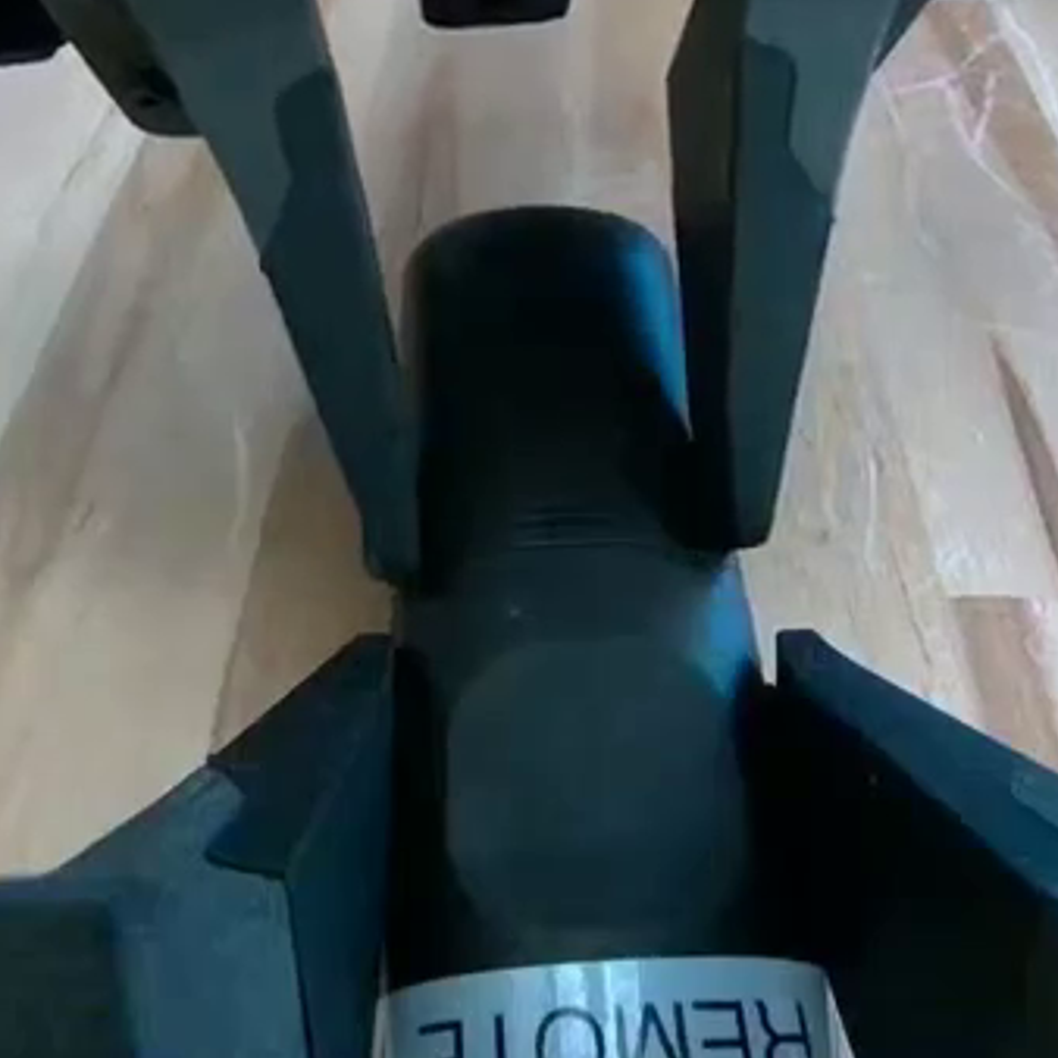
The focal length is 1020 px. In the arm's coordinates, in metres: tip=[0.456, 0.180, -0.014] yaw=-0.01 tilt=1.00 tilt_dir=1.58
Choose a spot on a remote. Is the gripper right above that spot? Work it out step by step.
Remote: pixel (549, 417)
Where the gripper would land: (607, 683)
Gap right in the image: about -0.006 m
Gap up in the image: about 0.026 m
Image right, in the arm's axes = (cos(yaw), sin(yaw)) = (cos(-0.01), sin(-0.01)) = (1.000, -0.010)
Image up, in the arm's axes = (-sin(yaw), cos(yaw)) = (0.010, 1.000)
Move = gap right * image right + gap up * image up = -0.006 * (1.000, -0.010) + 0.026 * (0.010, 1.000) = (-0.006, 0.026) m
New position = tip + move = (0.456, 0.180) + (-0.006, 0.026) = (0.450, 0.206) m
Length of the move = sqrt((-0.006)^2 + 0.026^2) = 0.027 m
Lined up (within 0.02 m)? 0.027 >= 0.02, so no
